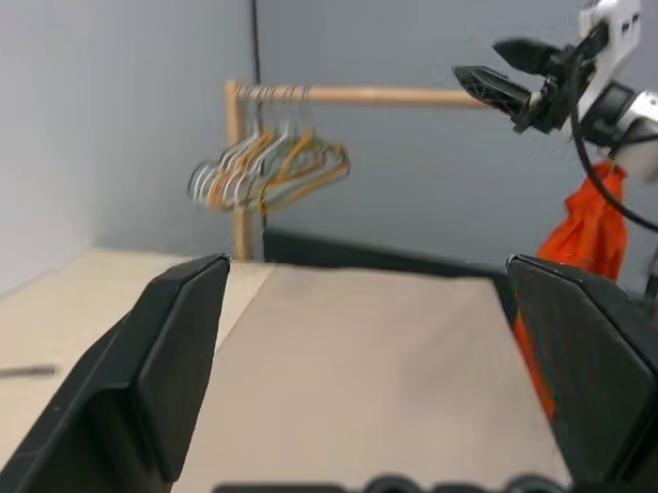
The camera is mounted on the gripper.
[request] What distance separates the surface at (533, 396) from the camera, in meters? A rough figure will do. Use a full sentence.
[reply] Relative to the camera, the surface at (533, 396) sits at a depth of 0.47 m.
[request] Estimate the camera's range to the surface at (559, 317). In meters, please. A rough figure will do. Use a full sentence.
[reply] In camera coordinates, the surface at (559, 317) has a depth of 0.09 m.
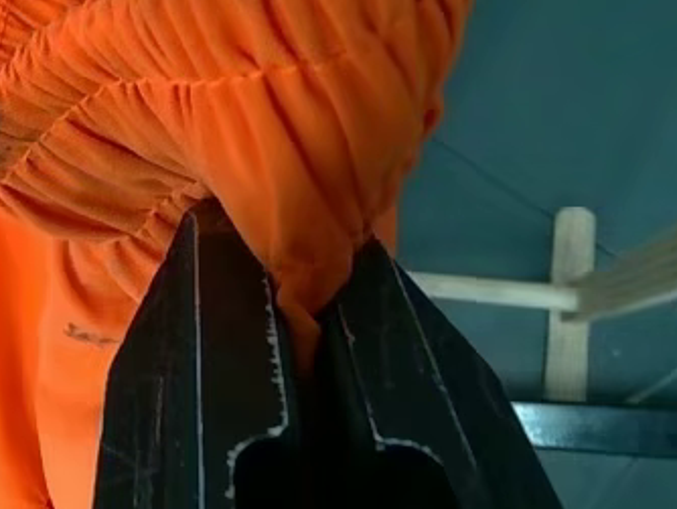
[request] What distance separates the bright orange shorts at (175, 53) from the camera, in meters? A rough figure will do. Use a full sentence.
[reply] Relative to the camera, the bright orange shorts at (175, 53) sits at a depth of 0.07 m.
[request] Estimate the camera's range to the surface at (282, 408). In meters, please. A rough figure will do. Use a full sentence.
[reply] In camera coordinates, the surface at (282, 408) has a depth of 0.06 m.
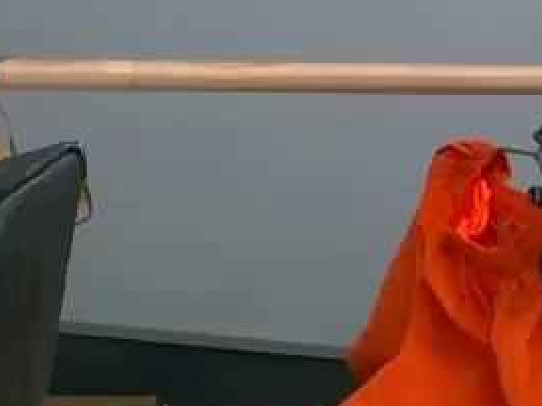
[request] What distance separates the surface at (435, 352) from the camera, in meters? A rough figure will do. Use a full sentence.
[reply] Relative to the camera, the surface at (435, 352) sits at a depth of 0.66 m.
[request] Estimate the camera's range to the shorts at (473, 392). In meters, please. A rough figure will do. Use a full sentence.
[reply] In camera coordinates, the shorts at (473, 392) has a depth of 0.64 m.
